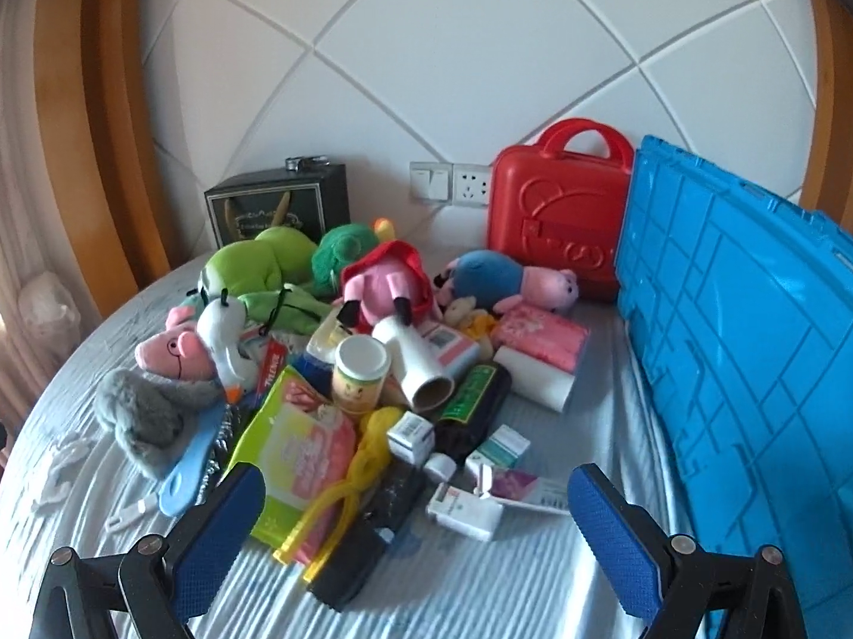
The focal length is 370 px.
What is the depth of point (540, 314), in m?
0.466
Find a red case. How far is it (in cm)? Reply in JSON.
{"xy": [558, 203], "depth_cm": 47.0}
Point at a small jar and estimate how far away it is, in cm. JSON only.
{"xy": [362, 361], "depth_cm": 33.5}
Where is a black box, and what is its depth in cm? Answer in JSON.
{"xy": [309, 195], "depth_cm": 58.4}
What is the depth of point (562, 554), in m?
0.282
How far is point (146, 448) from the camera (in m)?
0.323
